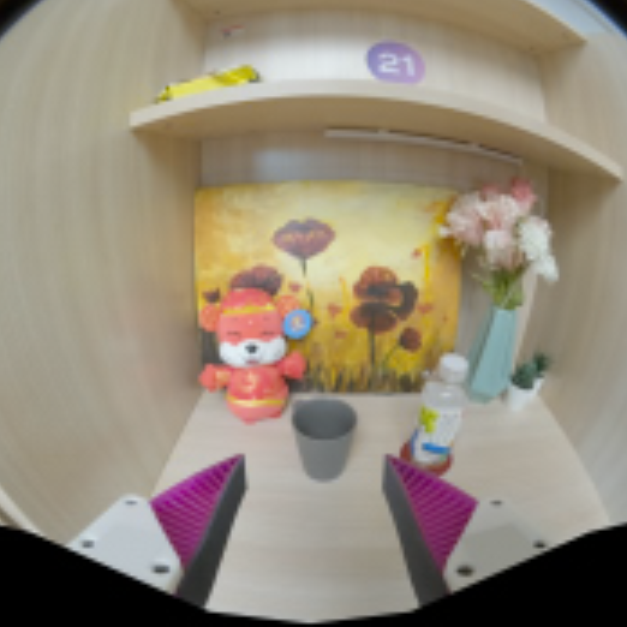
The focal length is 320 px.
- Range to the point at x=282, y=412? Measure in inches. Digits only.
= 22.3
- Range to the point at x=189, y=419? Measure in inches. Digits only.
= 21.2
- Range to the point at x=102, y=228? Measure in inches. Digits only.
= 11.7
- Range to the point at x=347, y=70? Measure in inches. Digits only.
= 18.1
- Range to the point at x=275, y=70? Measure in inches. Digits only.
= 18.3
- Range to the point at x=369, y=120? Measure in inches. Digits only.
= 16.6
